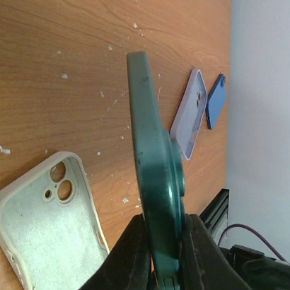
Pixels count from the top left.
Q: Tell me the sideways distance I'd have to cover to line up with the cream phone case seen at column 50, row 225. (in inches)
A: 3.4 in left.
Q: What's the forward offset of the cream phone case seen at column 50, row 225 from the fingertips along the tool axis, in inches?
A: Around 3.4 in.
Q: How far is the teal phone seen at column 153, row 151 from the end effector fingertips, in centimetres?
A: Around 4.1 cm.
